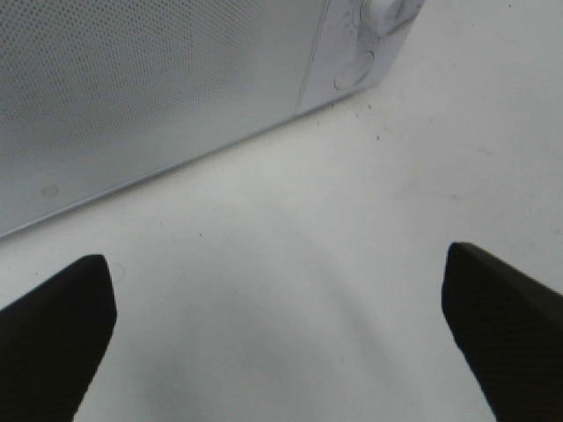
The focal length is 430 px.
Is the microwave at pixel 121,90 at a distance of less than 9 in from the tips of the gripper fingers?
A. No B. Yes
B. Yes
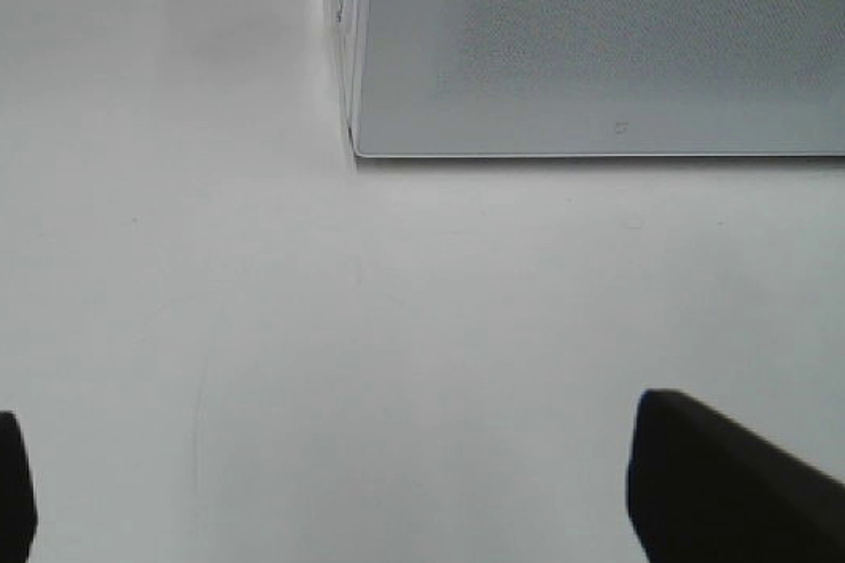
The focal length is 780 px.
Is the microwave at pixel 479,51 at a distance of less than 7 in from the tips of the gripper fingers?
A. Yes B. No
B. No
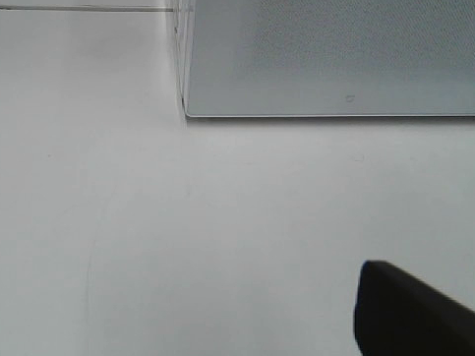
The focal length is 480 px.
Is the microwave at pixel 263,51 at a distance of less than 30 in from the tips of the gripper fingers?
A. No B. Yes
B. Yes
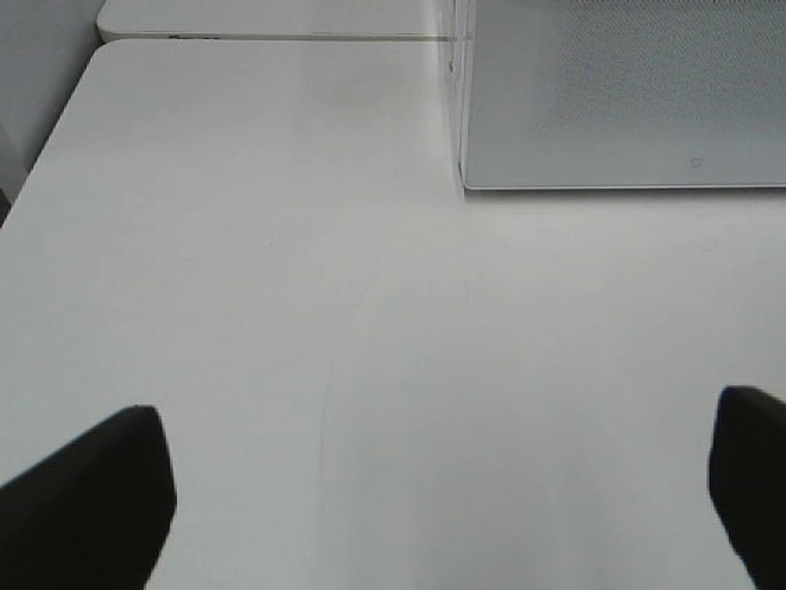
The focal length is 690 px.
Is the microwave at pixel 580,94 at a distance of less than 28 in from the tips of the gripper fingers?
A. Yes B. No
A. Yes
